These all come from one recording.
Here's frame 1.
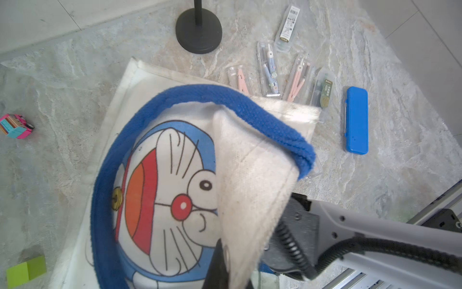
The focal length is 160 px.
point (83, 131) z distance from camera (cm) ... 33
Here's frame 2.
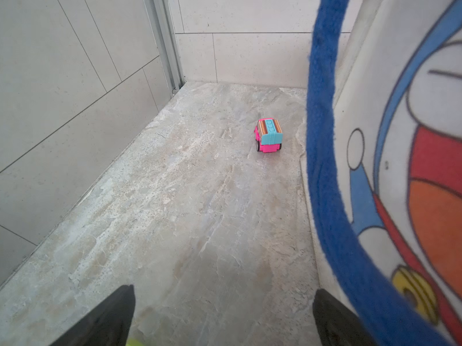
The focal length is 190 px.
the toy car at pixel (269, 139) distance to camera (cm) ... 23
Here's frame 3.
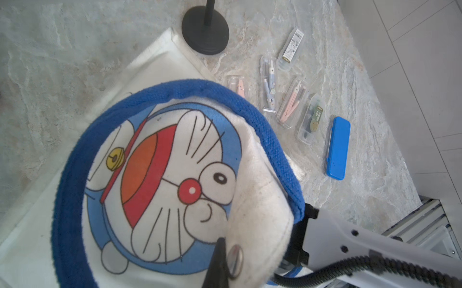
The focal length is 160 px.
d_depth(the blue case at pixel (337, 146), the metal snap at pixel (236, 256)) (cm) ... 34
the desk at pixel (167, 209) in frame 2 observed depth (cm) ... 21
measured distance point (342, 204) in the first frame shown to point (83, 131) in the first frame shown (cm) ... 57
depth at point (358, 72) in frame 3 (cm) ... 50
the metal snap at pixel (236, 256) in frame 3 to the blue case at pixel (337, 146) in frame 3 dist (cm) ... 44
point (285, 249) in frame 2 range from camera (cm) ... 17
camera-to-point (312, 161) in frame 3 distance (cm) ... 41
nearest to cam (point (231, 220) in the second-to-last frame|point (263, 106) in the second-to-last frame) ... point (231, 220) in the second-to-last frame
